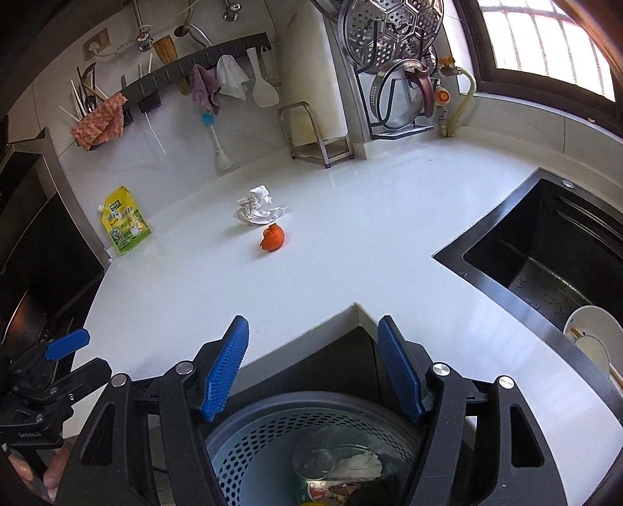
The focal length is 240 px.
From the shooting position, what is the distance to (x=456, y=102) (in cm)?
45.7

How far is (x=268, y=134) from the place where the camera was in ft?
2.06

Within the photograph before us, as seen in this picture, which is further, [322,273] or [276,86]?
[276,86]

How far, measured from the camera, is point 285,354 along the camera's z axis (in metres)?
0.21

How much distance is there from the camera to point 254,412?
219mm

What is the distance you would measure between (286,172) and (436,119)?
0.45m

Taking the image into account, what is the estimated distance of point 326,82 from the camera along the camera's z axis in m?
0.37

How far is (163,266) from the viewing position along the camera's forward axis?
39.2 centimetres

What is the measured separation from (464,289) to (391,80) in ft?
1.38

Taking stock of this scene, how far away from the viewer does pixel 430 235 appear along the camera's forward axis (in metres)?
0.25

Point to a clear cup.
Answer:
(314, 461)

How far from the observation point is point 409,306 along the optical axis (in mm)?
193

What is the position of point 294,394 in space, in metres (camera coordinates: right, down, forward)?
(-0.020, 0.136, 0.226)

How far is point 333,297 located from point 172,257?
13.64 inches

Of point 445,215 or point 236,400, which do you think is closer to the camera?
point 236,400

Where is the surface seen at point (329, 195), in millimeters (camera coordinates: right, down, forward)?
(29, -123, 407)

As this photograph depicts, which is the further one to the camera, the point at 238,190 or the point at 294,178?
the point at 238,190

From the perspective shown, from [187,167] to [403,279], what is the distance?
64.1 centimetres
